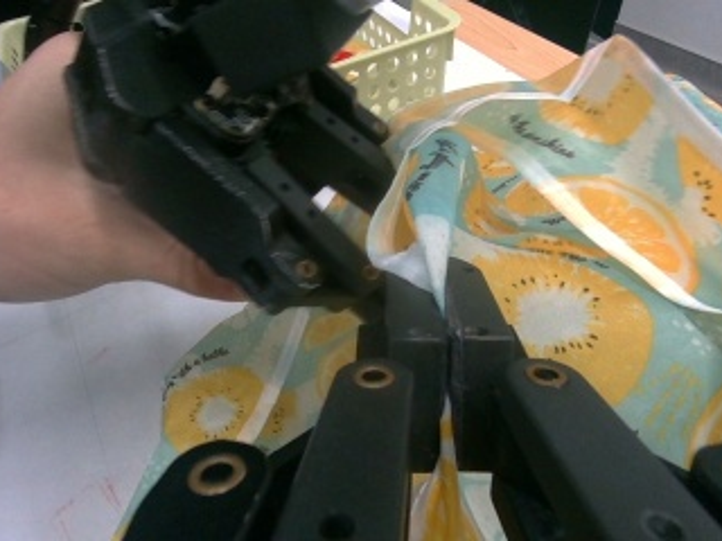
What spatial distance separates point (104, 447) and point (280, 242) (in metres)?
0.18

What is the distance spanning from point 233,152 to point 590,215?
0.435ft

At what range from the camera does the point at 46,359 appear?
0.28 meters

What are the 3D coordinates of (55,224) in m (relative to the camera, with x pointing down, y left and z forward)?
(-0.013, 0.087, 0.144)

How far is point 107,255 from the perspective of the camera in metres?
0.15

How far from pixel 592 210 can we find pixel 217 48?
143mm

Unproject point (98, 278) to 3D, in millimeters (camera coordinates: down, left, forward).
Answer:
(2, 82, 157)

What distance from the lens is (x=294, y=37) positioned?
0.12 m

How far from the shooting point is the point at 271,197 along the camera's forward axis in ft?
0.42

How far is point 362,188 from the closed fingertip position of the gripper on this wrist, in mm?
75

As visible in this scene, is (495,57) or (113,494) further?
(495,57)

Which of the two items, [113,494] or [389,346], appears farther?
[113,494]

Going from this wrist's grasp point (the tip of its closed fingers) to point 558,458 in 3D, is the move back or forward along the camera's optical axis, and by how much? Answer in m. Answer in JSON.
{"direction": "back", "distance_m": 0.055}

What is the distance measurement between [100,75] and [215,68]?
0.086ft

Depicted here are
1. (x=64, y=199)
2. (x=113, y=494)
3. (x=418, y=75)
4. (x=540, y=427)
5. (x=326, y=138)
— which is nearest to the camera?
(x=540, y=427)

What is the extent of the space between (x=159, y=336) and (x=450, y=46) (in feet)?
0.87

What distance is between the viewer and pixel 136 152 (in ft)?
0.39

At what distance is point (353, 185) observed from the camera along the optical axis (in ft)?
0.58

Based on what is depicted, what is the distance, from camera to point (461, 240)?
0.17 meters

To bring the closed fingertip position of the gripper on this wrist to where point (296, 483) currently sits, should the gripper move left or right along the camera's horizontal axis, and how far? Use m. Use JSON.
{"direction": "left", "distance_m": 0.021}

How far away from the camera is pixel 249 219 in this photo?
0.12 meters

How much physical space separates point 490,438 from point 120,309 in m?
0.28

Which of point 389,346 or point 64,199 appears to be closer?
point 389,346

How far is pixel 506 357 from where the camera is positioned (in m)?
0.08

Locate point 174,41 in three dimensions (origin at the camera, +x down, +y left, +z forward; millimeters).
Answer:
(-55, 44, 119)

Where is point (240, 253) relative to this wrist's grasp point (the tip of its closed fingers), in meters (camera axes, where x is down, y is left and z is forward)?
(-0.011, 0.045, 0.014)

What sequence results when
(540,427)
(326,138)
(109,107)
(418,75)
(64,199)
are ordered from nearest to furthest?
(540,427), (109,107), (64,199), (326,138), (418,75)
